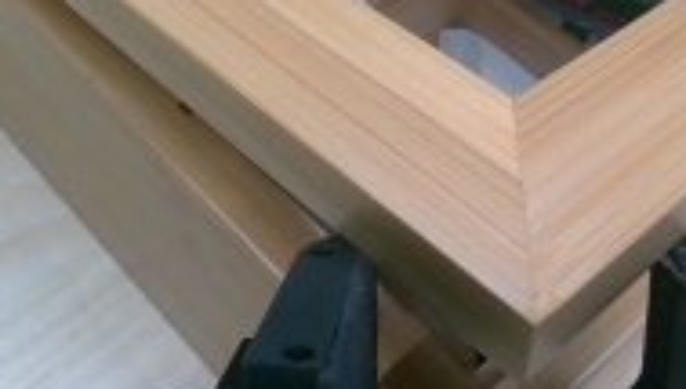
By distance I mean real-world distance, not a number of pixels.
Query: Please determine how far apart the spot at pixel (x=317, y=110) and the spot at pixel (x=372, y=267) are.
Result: Roughly 1.9 centimetres.
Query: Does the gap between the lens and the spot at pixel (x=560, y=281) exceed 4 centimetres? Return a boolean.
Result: True
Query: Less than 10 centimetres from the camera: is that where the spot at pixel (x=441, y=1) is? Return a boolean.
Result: False
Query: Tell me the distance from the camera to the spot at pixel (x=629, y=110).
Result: 9.3 centimetres from the camera.
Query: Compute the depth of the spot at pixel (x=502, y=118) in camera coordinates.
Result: 9.3 centimetres, roughly.
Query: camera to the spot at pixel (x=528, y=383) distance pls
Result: Roughly 9.4 centimetres from the viewpoint.
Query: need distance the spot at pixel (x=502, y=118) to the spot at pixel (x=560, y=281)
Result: Around 2.3 centimetres.
